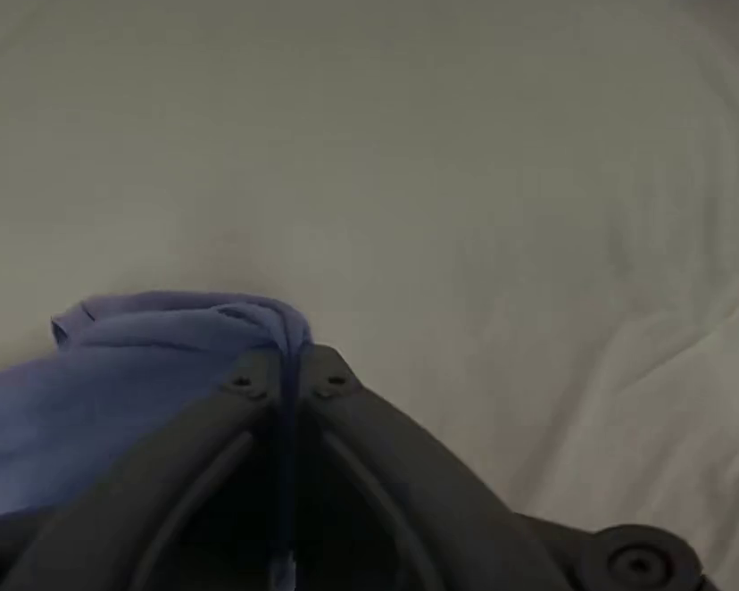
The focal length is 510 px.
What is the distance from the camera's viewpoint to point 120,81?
1.458 feet

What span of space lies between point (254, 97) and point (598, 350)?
0.379 meters

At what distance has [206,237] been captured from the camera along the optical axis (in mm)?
364

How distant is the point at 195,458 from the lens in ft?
0.256

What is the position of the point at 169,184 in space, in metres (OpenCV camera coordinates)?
(-0.164, -0.086, 0.385)

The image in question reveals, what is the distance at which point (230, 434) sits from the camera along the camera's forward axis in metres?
0.086

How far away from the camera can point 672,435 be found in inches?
13.03

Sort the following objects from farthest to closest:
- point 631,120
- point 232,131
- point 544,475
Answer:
1. point 631,120
2. point 232,131
3. point 544,475

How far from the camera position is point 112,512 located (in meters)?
0.062

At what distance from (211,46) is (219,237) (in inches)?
10.75

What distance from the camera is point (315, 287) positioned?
35.7cm

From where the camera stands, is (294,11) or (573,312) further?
(294,11)

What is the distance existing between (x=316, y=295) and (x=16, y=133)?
0.331 metres

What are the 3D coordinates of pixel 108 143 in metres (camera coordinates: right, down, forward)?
(-0.234, -0.127, 0.397)

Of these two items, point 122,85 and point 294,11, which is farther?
point 294,11

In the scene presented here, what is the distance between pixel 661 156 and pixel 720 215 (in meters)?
0.093

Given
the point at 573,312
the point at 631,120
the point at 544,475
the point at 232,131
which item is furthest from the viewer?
the point at 631,120

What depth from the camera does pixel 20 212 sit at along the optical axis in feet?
1.132

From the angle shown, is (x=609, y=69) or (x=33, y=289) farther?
(x=609, y=69)

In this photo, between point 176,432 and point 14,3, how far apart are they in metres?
0.763

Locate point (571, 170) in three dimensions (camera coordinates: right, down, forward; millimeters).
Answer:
(197, -109, 458)

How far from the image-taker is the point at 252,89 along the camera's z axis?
0.462m

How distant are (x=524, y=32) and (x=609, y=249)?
0.359 meters
